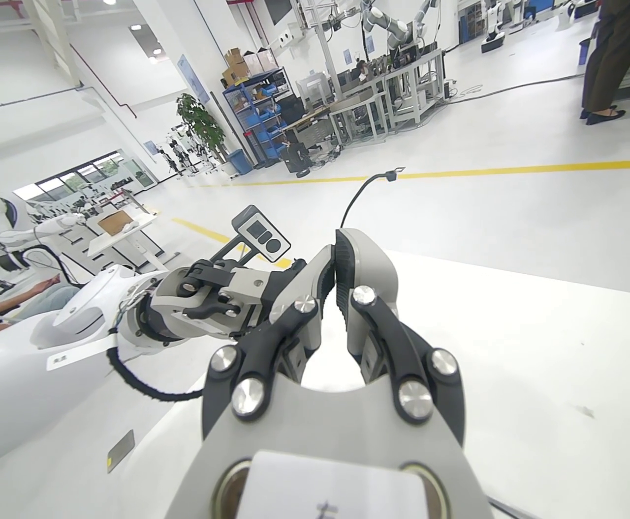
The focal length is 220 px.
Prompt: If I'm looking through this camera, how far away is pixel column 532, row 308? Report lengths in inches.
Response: About 13 in

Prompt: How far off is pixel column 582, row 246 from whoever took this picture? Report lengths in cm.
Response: About 108 cm

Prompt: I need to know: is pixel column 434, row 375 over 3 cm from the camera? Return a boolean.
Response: True

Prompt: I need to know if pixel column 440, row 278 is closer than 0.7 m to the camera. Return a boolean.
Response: True

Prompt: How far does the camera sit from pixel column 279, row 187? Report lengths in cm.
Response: About 351 cm

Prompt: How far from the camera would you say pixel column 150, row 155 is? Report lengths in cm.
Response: About 553 cm

